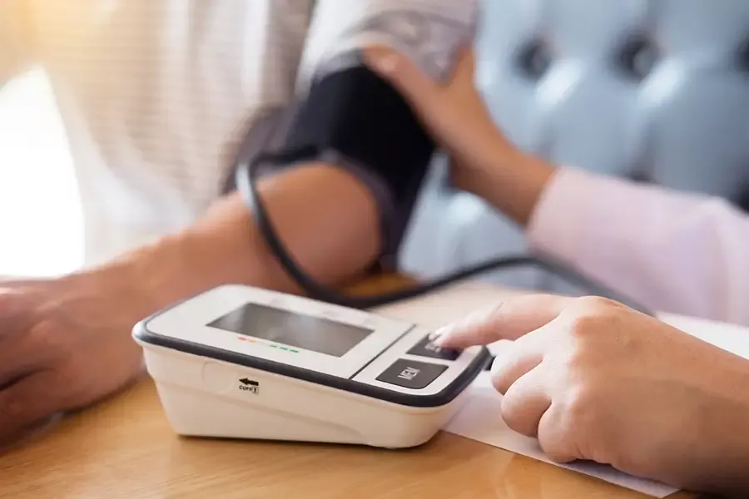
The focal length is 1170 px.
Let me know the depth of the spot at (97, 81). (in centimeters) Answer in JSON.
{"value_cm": 76.1}

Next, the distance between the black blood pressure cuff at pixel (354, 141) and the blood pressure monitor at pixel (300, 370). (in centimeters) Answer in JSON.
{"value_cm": 27.3}

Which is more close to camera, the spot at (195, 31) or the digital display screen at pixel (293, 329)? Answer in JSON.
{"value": "digital display screen at pixel (293, 329)"}

